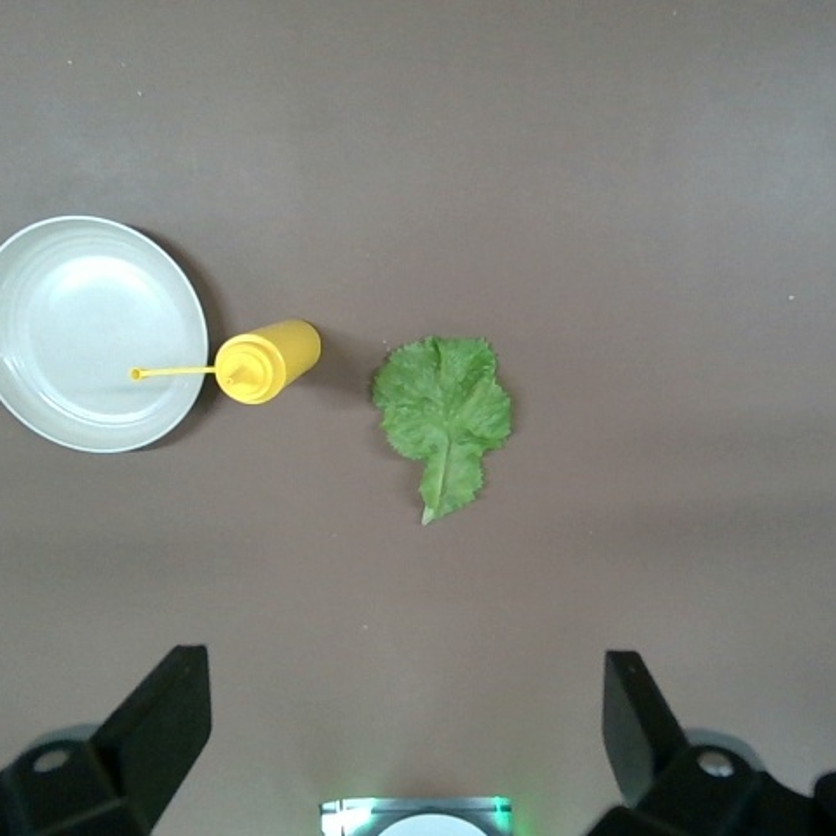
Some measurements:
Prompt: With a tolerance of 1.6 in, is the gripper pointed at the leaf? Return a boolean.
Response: true

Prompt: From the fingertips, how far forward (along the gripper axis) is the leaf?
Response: 16.7 in

